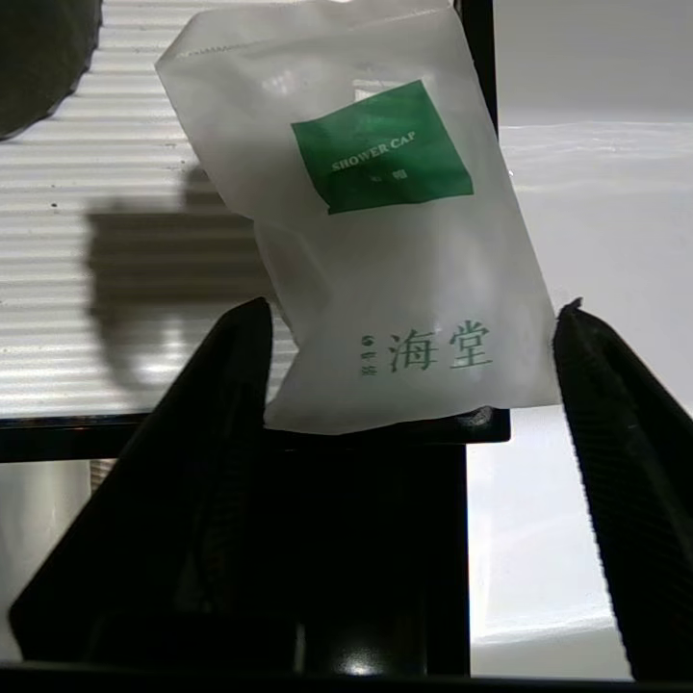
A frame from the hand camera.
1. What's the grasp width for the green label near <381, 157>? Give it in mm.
It's about 29 mm across.
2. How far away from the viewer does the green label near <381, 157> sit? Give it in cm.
That's 12.4 cm.
